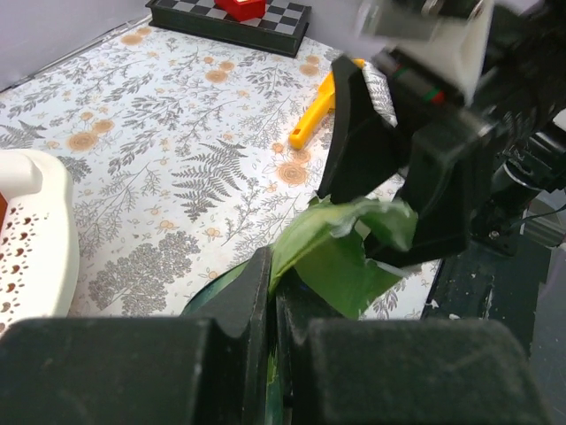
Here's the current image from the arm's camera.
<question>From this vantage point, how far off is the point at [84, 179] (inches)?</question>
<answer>18.5 in</answer>
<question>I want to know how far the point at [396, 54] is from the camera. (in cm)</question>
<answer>17.6 cm</answer>
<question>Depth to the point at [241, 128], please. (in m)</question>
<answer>0.560 m</answer>
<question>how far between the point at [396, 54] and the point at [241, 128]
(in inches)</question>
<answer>16.0 in</answer>
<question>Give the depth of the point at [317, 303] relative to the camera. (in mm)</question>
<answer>87 mm</answer>
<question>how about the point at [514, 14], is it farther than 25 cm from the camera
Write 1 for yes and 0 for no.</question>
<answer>0</answer>
